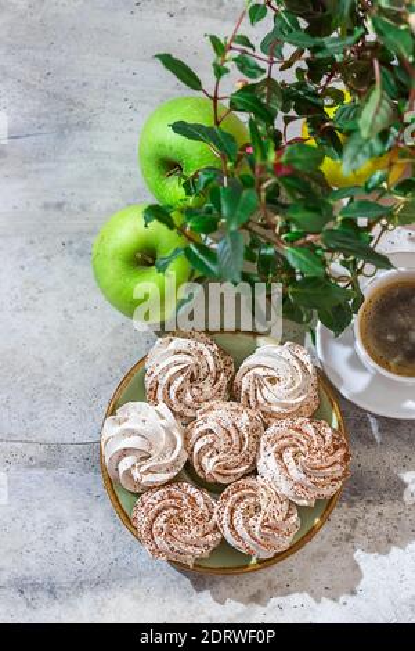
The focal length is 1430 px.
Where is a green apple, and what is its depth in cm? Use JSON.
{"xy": [137, 263], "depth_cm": 102.2}
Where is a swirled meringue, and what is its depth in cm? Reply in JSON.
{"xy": [143, 446], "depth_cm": 99.0}
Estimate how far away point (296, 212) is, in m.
0.797
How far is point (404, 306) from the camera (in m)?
1.043
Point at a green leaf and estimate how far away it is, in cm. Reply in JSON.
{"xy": [353, 247], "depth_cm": 82.1}
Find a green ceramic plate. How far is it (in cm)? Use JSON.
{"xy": [226, 551], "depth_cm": 100.7}
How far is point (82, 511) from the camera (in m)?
1.064
